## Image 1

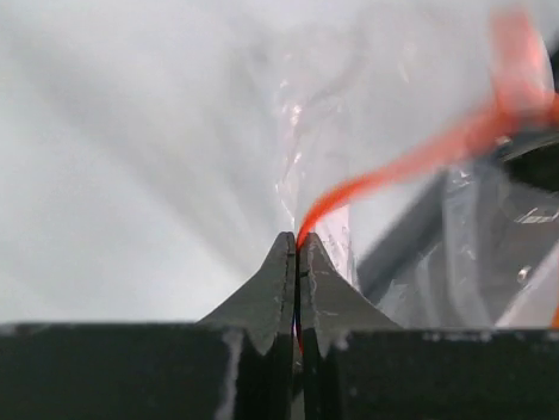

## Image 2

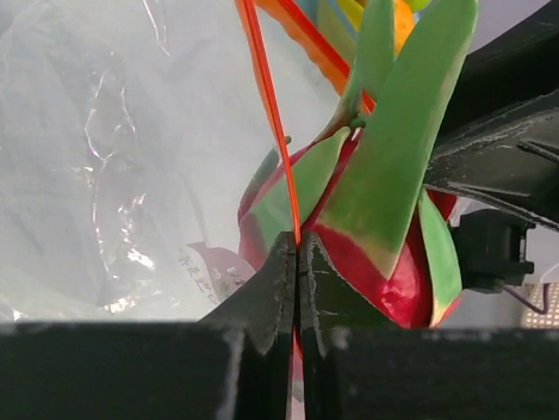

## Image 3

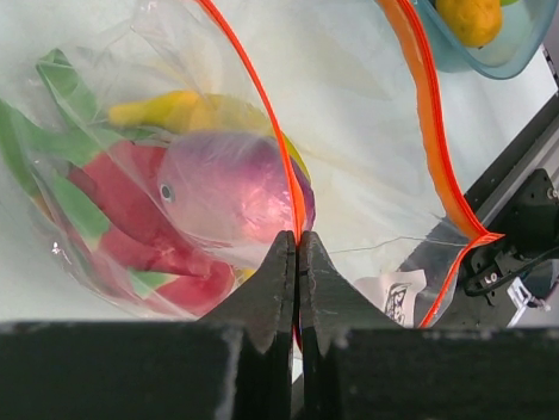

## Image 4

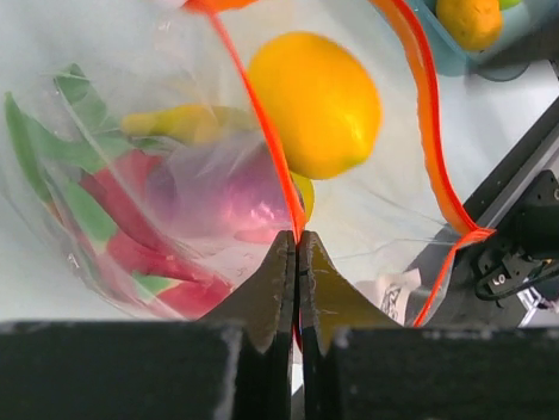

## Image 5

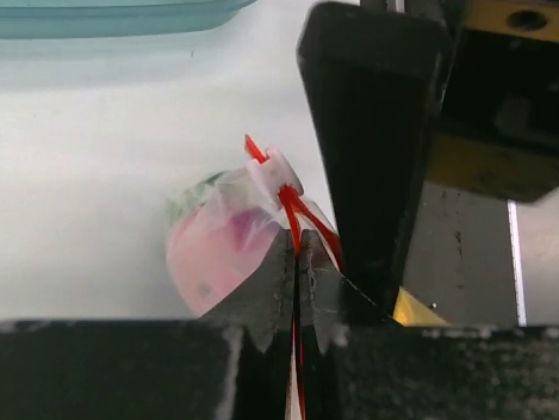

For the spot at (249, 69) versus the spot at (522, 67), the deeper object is the spot at (249, 69).
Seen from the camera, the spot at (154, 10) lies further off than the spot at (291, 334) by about 275 mm.
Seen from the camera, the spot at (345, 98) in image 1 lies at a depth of 401 mm.
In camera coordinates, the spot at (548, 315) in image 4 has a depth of 573 mm.
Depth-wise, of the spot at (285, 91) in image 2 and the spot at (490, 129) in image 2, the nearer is the spot at (490, 129) in image 2.
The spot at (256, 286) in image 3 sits 100 mm from the camera.
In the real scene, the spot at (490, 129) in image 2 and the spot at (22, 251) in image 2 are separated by 277 mm, point to point.
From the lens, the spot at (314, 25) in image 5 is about 78 mm away.
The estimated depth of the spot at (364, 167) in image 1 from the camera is 413 mm.
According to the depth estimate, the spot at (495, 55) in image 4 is 146 mm from the camera.
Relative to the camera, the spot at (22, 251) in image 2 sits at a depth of 296 mm.
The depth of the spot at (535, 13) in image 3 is 512 mm.
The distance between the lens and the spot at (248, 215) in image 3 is 212 mm.
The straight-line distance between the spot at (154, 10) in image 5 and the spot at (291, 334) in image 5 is 340 mm.
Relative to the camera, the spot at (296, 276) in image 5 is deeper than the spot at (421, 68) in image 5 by 34 mm.
